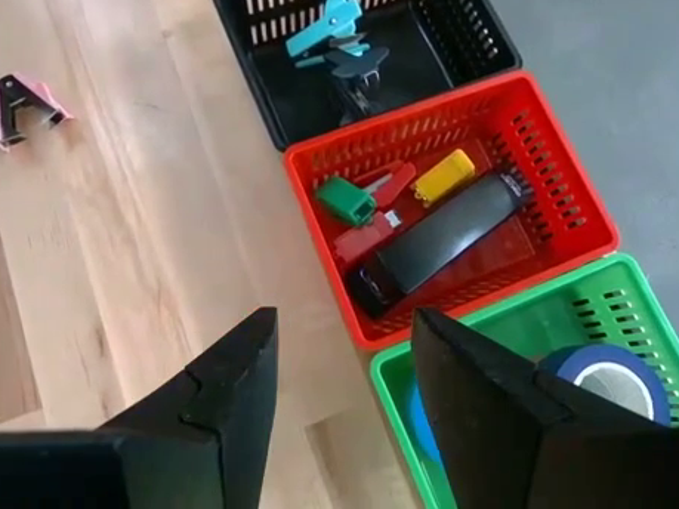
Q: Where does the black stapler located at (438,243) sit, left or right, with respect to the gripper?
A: Right
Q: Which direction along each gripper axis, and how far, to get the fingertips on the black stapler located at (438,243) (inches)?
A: Right: 2.2 inches, then down: 1.2 inches, then forward: 5.3 inches
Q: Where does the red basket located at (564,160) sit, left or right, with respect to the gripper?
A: Right
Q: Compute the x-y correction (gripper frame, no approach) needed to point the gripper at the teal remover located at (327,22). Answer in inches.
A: Right: 0.1 inches, then up: 3.1 inches
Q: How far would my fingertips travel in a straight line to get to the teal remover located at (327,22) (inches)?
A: 9.5 inches
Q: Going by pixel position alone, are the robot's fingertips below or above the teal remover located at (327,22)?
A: Below
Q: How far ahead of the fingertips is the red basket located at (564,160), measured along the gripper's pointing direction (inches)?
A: 6.6 inches
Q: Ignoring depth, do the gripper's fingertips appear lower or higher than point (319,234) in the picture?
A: Lower
